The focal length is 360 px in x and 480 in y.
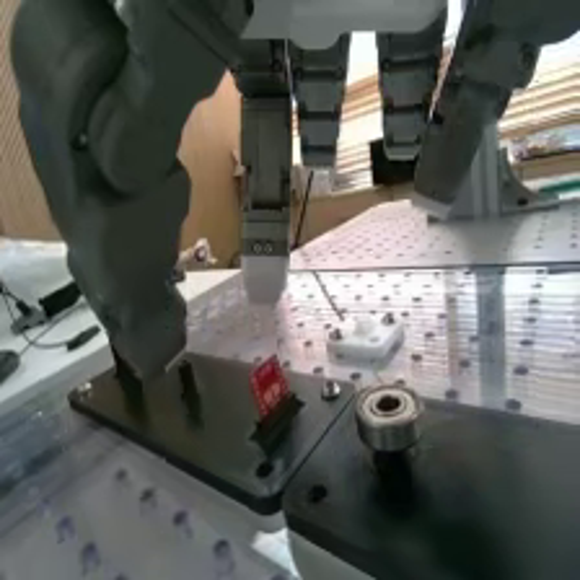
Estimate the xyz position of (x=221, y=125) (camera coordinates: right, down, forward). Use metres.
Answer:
(-0.697, -1.186, 3.409)

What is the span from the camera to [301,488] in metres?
0.129

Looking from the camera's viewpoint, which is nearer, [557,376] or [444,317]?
[557,376]

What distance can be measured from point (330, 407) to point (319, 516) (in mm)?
53

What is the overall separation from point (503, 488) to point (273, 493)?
0.250 feet

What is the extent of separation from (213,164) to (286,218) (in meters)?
3.362

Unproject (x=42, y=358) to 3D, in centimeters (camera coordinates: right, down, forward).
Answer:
(-43.1, 9.0, 60.4)

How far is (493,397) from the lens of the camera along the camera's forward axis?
155mm

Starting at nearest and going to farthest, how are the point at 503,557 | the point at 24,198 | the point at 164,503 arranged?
1. the point at 503,557
2. the point at 164,503
3. the point at 24,198

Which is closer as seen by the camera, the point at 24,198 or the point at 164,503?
the point at 164,503

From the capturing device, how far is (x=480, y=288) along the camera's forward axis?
261mm

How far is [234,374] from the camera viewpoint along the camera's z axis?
0.717 ft

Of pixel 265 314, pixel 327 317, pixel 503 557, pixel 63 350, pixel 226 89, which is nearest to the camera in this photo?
pixel 503 557

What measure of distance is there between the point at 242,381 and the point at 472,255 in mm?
243

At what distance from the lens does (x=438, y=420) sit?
142 mm

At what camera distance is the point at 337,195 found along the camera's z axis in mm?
2917

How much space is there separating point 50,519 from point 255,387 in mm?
101

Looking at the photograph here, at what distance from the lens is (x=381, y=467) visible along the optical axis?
0.413 ft

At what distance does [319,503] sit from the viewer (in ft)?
0.398

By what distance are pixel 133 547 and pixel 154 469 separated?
38mm

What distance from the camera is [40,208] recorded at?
84.67 inches

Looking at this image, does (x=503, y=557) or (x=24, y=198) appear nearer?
(x=503, y=557)

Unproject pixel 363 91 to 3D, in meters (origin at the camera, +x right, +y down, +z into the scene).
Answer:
(0.554, -1.176, 2.800)
